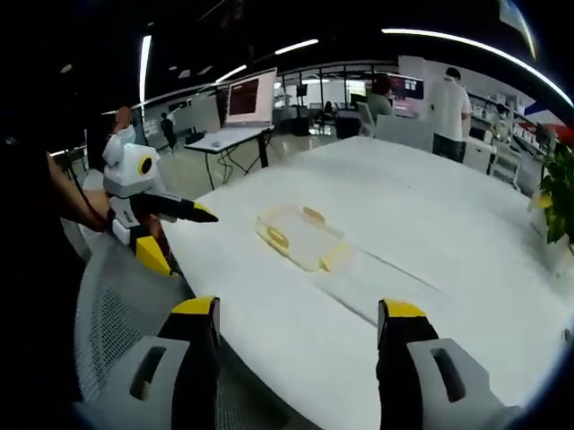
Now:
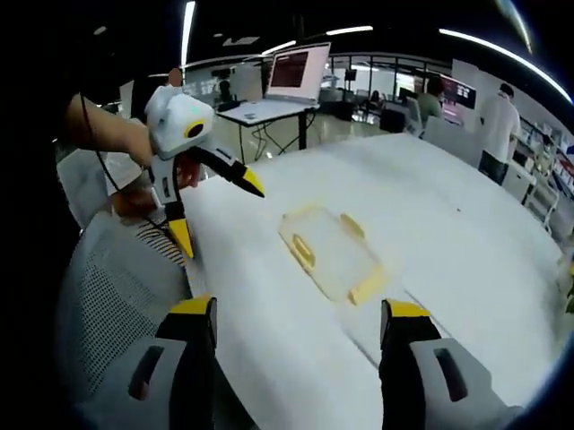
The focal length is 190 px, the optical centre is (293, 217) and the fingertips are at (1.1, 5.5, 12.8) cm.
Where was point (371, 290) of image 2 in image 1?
[339, 258]
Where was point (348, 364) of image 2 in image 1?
[332, 314]
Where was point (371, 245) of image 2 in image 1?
[332, 226]
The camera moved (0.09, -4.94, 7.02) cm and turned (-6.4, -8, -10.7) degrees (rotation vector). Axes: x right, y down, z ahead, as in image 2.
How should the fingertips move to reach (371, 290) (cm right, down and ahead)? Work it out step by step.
Same point in image 1: (339, 258)
Lens distortion: too large to triangulate
Depth by eye ≈ 23.5 cm
Right of the camera ≈ 10.8 cm
Down from the camera ≈ 10.1 cm
From the fingertips = (right, down, depth) - fingertips = (10.8, 10.1, 23.5) - (1.1, 5.5, 12.8) = (9.7, 4.6, 10.7) cm
Between the fingers? no
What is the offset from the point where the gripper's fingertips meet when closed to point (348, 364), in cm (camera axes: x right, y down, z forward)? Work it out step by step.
Same point in image 1: (332, 314)
Lens distortion: too large to triangulate
Depth by eye ≈ 16.3 cm
Right of the camera ≈ 6.2 cm
Down from the camera ≈ 16.8 cm
From the fingertips = (right, down, depth) - fingertips = (6.2, 16.8, 16.3) - (1.1, 5.5, 12.8) = (5.1, 11.3, 3.5) cm
Between the fingers? no
